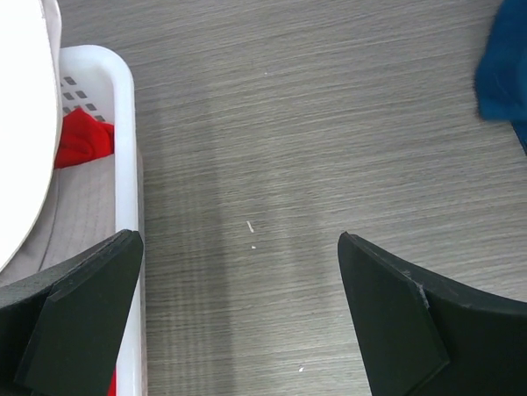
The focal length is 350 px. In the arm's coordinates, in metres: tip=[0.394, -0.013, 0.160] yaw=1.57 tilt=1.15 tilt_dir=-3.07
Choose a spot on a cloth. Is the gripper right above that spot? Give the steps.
Cloth: at (501, 81)
Going straight down, the gripper lands at: (267, 264)
Gap right in the picture ≈ 0.195 m
Gap up in the picture ≈ 0.142 m
Picture right, in the arm's axes = (cos(yaw), sin(yaw)) = (cos(1.57), sin(1.57)) = (0.001, 1.000)
Picture up, in the arm's axes = (-sin(yaw), cos(yaw)) = (-1.000, 0.001)
Move = gap right × picture right + gap up × picture up = 0.195 × (0.001, 1.000) + 0.142 × (-1.000, 0.001) = (-0.142, 0.195) m
New position = tip + move = (0.394, -0.013) + (-0.142, 0.195) = (0.252, 0.182) m
Length of the move = √((-0.142)² + 0.195²) = 0.241 m
Lined up (within 0.02 m)? 0.241 ≥ 0.02, so no
